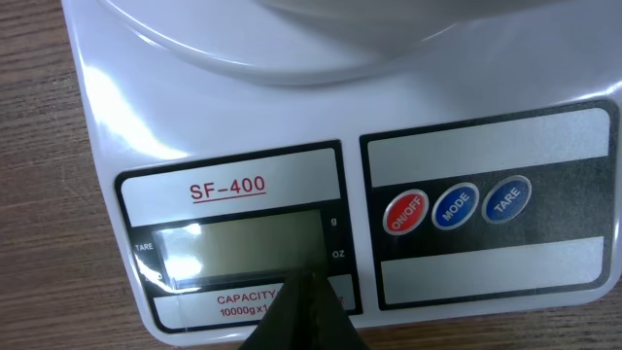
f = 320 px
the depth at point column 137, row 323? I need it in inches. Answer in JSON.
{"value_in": 4.7}

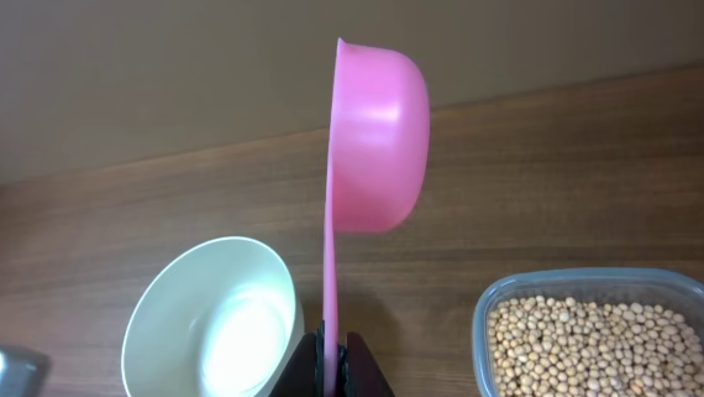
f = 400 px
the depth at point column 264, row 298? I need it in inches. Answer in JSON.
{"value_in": 15.7}

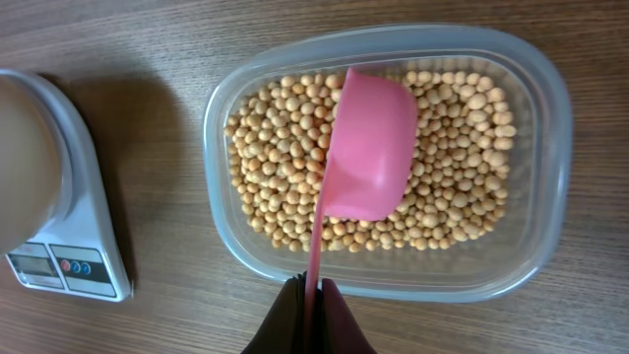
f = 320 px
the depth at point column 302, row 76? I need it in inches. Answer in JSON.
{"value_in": 6.0}

